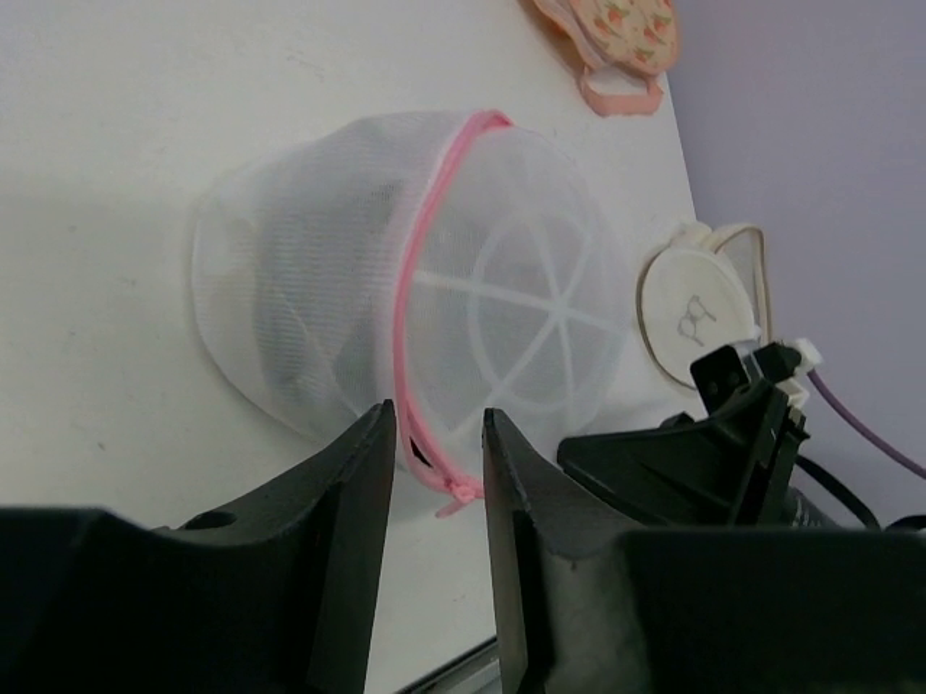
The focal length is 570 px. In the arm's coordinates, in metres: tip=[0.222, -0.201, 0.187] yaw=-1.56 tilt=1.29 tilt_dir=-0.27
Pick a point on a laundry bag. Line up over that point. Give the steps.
Laundry bag: pixel (426, 260)
Where the gripper would land: (196, 460)
Error right in the image ≈ 0.019 m
Error up in the image ≈ 0.062 m
Image right, in the arm's axes = (cos(yaw), sin(yaw)) = (cos(-1.56), sin(-1.56)) = (0.011, -1.000)
Image up, in the arm's axes = (-sin(yaw), cos(yaw)) = (1.000, 0.011)
Move = error right · image right + error up · image up = 0.019 · (0.011, -1.000) + 0.062 · (1.000, 0.011) = (0.062, -0.018) m
Target = tip + move = (0.222, -0.201) + (0.062, -0.018) = (0.284, -0.219) m
Length of the move = √(0.062² + (-0.018)²) = 0.065 m
Lined up before the move (within 0.02 m)? 0.065 ≥ 0.02, so no
